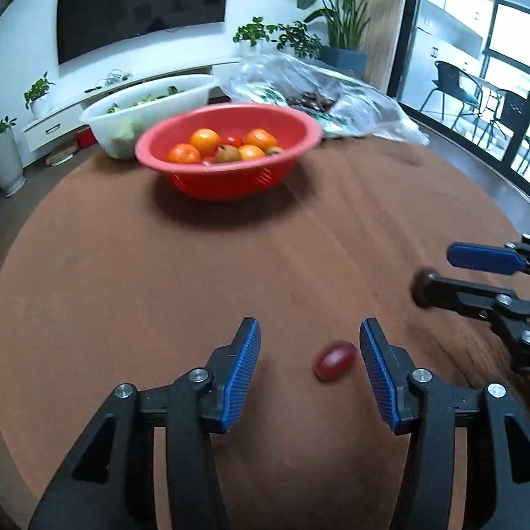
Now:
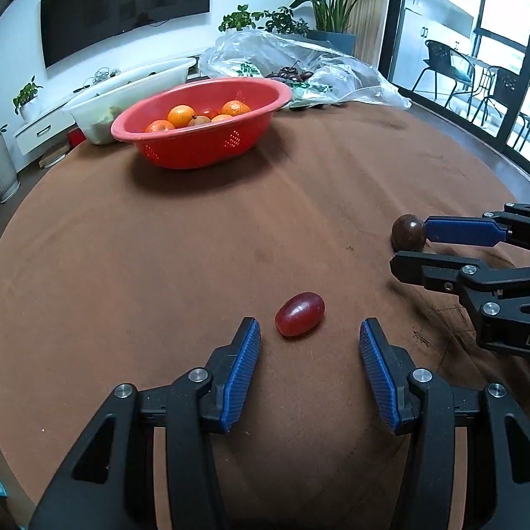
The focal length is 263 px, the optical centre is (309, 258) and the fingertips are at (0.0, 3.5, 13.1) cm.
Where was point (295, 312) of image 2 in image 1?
[328, 356]
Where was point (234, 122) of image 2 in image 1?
[267, 163]
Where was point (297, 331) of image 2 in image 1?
[330, 376]
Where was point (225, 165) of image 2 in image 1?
[252, 198]
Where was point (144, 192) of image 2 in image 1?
[170, 222]
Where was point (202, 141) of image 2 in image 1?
[234, 178]
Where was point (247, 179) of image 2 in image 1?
[274, 215]
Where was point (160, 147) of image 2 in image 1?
[190, 179]
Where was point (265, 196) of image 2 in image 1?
[294, 235]
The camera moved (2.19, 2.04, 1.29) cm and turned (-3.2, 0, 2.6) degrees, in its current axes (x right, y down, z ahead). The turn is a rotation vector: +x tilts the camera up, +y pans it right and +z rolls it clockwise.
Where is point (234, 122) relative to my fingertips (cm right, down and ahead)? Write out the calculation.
Match in image 1: (267, 163)
Lens distortion: too large to triangulate
Depth ≈ 17.6 cm
Right of the camera ≈ -5.8 cm
Down from the camera ≈ -10.4 cm
Offset = (right, down, depth) − fingertips = (-5.8, -10.4, 17.6) − (0.0, 3.5, 13.1) = (-5.8, -13.9, 4.5) cm
Between the fingers? no
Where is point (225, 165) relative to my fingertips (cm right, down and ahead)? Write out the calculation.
Match in image 1: (252, 198)
Lens distortion: too large to triangulate
Depth ≈ 23.3 cm
Right of the camera ≈ -8.0 cm
Down from the camera ≈ -9.0 cm
Offset = (right, down, depth) − fingertips = (-8.0, -9.0, 23.3) − (0.0, 3.5, 13.1) = (-8.0, -12.5, 10.2) cm
Between the fingers? no
